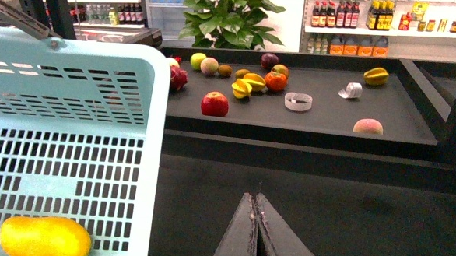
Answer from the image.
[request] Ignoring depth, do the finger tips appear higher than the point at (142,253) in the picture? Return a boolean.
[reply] true
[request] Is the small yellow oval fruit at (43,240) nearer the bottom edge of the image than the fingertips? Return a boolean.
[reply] true
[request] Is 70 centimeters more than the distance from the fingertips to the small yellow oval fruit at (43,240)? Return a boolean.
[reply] true
